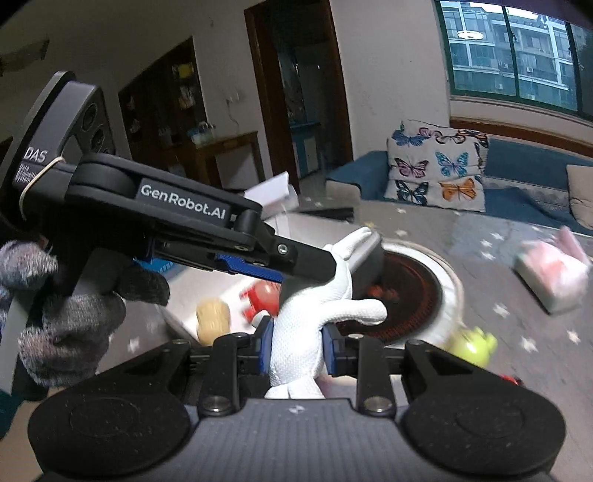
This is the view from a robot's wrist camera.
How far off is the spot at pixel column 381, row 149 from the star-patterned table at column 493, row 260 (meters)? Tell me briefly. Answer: roughly 1.85 m
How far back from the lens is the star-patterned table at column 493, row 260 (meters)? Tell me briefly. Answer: That's 0.40 m.
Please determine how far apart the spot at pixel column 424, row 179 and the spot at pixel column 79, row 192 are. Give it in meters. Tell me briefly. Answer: About 1.69 m.
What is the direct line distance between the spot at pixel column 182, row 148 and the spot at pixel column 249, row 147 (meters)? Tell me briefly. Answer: I get 0.73 m.
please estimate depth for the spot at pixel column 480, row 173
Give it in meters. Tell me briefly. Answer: Approximately 1.36 m.
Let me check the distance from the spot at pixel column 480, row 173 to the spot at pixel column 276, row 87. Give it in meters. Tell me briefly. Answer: I'd say 2.04 m.
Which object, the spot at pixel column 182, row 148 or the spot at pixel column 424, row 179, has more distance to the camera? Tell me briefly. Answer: the spot at pixel column 182, row 148
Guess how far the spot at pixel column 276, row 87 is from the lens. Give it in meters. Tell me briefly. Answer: About 2.36 m.
